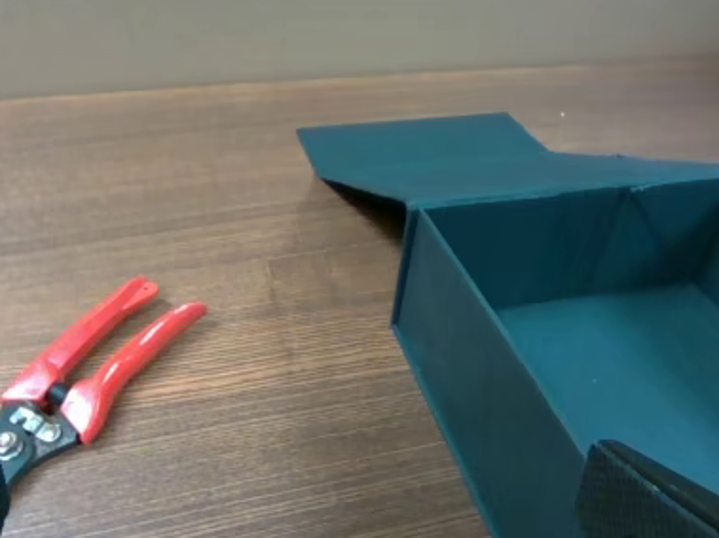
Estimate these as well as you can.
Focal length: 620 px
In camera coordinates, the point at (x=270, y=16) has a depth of 22.4 inches.
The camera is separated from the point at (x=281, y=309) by 13.9 inches.
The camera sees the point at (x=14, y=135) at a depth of 19.1 inches.
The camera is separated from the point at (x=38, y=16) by 19.9 inches.
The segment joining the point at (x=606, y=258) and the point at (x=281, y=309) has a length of 7.3 inches.
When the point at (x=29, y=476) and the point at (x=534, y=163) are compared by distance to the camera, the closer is the point at (x=29, y=476).
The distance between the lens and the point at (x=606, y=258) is 14.3 inches.
